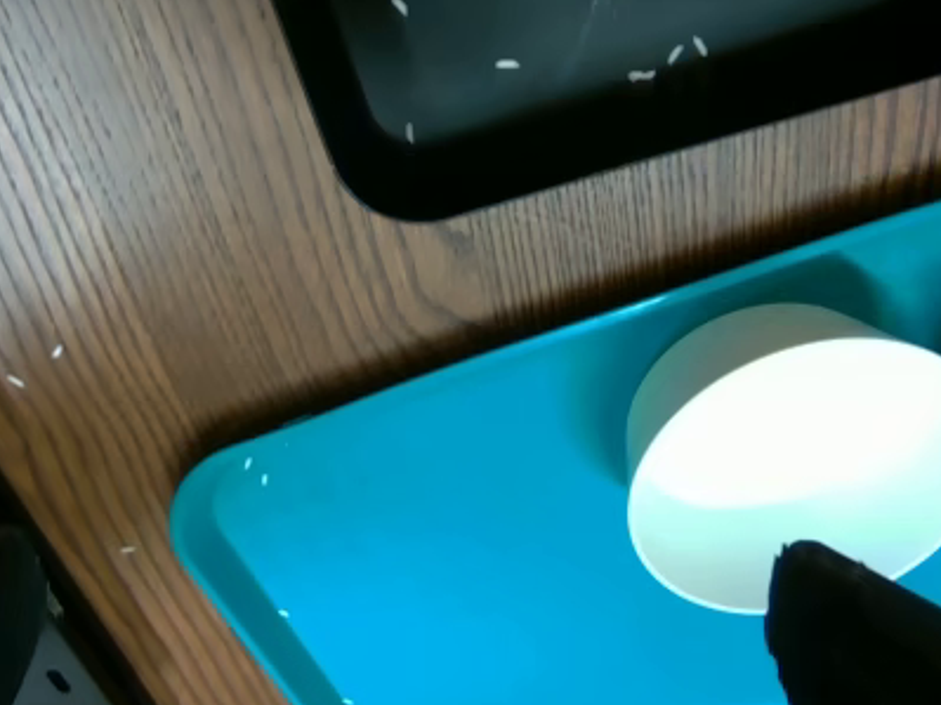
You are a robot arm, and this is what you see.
The axial distance from the jaws to the teal tray seen at 402,543 is 7.0 inches.
